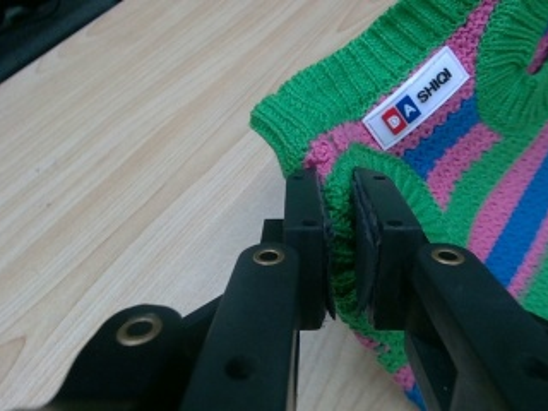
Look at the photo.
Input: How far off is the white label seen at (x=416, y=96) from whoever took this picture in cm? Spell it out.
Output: Twelve centimetres
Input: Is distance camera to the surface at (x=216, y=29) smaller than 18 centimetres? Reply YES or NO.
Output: NO
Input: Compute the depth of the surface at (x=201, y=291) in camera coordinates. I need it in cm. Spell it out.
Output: Seventeen centimetres
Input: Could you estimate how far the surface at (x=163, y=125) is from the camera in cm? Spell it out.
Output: Twenty-three centimetres
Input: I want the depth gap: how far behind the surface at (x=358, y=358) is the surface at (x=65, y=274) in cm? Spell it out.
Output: Five centimetres
